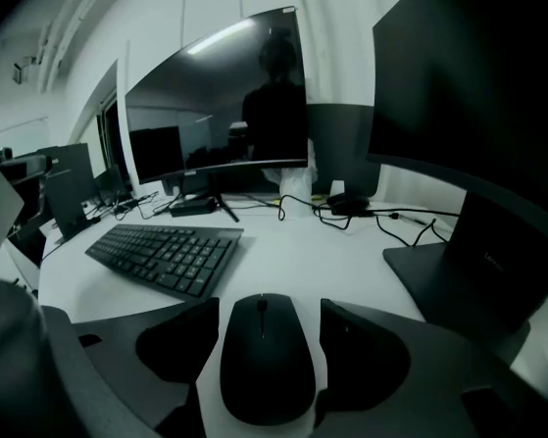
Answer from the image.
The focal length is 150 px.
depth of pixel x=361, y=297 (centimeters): 13.9
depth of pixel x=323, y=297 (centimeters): 14.5
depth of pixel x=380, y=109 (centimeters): 22.1
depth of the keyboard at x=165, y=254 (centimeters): 18.7
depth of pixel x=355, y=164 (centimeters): 35.4
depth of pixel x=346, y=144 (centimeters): 33.8
